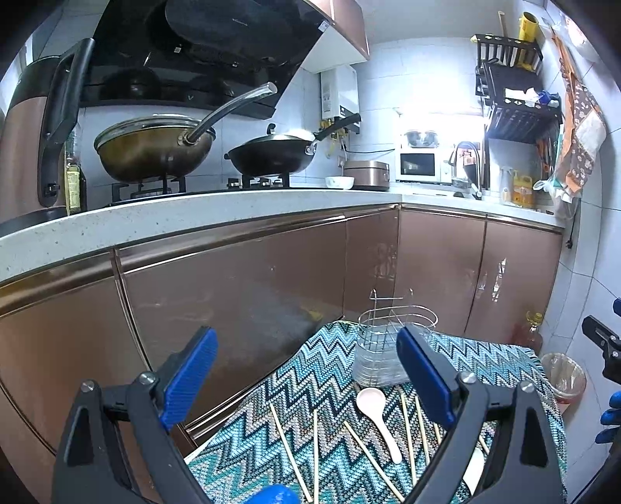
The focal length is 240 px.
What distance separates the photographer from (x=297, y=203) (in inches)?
18.22

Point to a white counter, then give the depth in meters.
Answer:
(194, 221), 0.294 meters

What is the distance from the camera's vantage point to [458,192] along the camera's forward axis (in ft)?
4.322

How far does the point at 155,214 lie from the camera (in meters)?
0.246

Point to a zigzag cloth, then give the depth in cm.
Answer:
(330, 388), 39.4 cm

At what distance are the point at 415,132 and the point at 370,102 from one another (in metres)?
0.453

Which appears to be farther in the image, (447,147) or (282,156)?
(447,147)

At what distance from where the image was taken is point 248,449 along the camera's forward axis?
25.8 centimetres

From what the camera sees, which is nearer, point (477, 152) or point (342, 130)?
point (477, 152)

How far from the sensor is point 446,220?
993mm

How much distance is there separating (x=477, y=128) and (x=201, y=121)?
1699 millimetres

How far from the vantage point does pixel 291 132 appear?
122.4 cm

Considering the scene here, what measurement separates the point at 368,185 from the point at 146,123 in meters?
1.351

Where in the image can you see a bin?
[563,378]

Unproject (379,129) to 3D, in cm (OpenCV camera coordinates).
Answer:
(55.1, -100.0, 155.9)

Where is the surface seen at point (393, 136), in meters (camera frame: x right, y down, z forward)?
(0.642, -0.928, 1.523)

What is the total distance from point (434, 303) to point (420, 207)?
50.7 centimetres

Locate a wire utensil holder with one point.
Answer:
(392, 341)

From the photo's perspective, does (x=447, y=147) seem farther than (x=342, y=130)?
No

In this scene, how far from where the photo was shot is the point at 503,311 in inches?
34.48

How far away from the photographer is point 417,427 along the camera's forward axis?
28.1 cm
